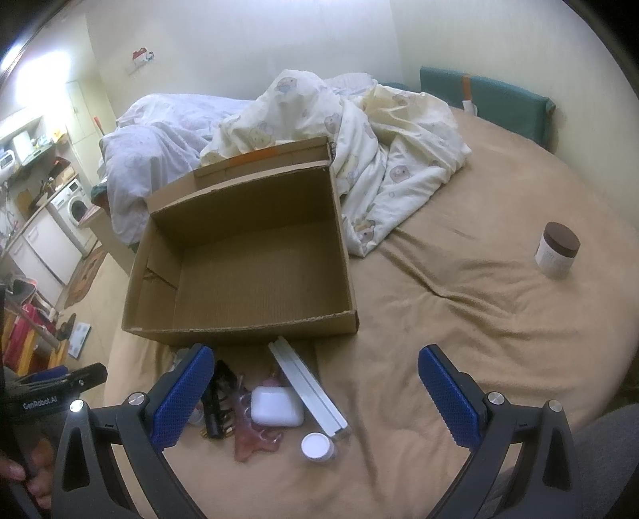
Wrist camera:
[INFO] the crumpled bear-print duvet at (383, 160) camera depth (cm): 43.8
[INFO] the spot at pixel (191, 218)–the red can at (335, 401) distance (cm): not visible
